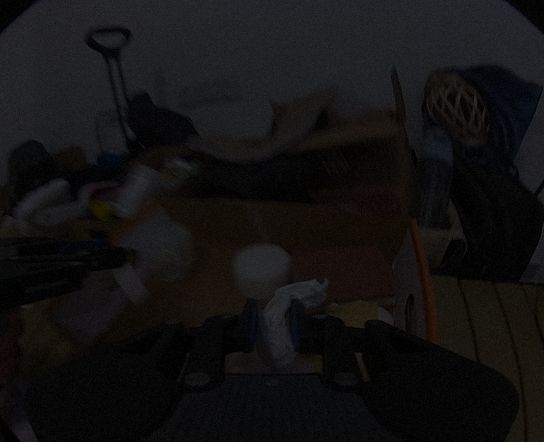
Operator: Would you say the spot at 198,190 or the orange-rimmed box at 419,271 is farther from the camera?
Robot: The spot at 198,190.
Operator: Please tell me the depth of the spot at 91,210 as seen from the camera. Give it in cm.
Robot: 35.8 cm.
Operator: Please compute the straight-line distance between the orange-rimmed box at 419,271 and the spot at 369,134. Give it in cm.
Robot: 21.2 cm.
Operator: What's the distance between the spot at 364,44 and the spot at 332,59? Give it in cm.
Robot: 11.0 cm.
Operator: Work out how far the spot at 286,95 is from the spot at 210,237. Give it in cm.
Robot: 58.3 cm.
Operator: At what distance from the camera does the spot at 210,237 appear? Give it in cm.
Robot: 32.8 cm.
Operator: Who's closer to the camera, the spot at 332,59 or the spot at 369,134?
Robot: The spot at 369,134.
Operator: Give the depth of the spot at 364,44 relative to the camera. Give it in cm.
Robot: 51.1 cm.
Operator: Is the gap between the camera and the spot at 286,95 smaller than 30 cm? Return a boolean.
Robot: False
